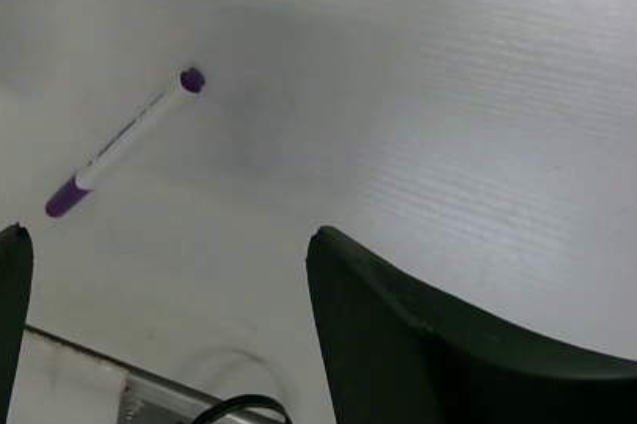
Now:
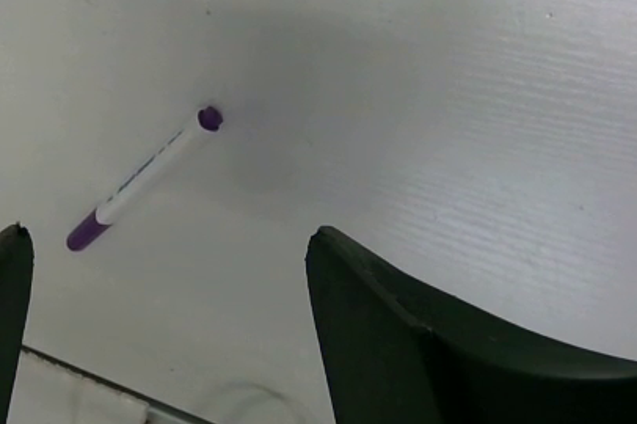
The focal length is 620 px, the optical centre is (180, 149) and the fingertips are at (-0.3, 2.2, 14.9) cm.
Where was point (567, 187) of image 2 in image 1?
[544, 147]
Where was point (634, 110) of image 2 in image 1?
[611, 70]
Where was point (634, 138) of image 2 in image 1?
[610, 98]
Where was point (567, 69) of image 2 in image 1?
[546, 29]
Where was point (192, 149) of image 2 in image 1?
[173, 112]
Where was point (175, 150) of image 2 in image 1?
[156, 112]
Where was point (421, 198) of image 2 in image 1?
[401, 159]
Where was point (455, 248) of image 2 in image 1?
[434, 209]
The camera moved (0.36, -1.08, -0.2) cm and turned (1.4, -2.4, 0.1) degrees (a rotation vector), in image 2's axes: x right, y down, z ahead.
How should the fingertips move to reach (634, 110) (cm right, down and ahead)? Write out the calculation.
Match in image 1: (611, 70)
Lens distortion: small
Without the rotation = (611, 70) rotated by (-1.4, 2.4, -0.1) degrees = (649, 82)
Shift in y = 82 - 110 = -28 px
Pixels from centre = 82 - 149 = -67 px
Depth = (focal length * move down - pixels from centre * move ahead) / shift = (620 * (-1.08) - (-67) * (-0.2)) / (-28) = (-669.6 - 13.4) / (-28) = -683 / (-28) = 24.4 cm
Right of the camera ~ 18.1 cm
Down from the camera ~ -1.5 cm
Offset = (right, down, depth) - fingertips = (18.1, -1.5, 24.4) - (-0.3, 2.2, 14.9) = (18.4, -3.7, 9.5) cm
Would closing now pinch that exact spot? no
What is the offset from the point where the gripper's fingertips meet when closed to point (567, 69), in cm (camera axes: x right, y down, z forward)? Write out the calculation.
Match in image 1: (546, 29)
Lens distortion: small
Without the rotation = (546, 29) rotated by (-1.4, 2.4, -0.1) degrees = (580, 41)
Shift in y = 41 - 69 = -28 px
Pixels from centre = 41 - 149 = -108 px
Depth = (focal length * move down - pixels from centre * move ahead) / shift = (620 * (-1.08) - (-108) * (-0.2)) / (-28) = (-669.6 - 21.6) / (-28) = -691.2 / (-28) = 24.7 cm
Right of the camera ~ 15.6 cm
Down from the camera ~ -3.2 cm
Offset = (right, down, depth) - fingertips = (15.6, -3.2, 24.7) - (-0.3, 2.2, 14.9) = (15.9, -5.4, 9.8) cm
Would closing now pinch that exact spot? no
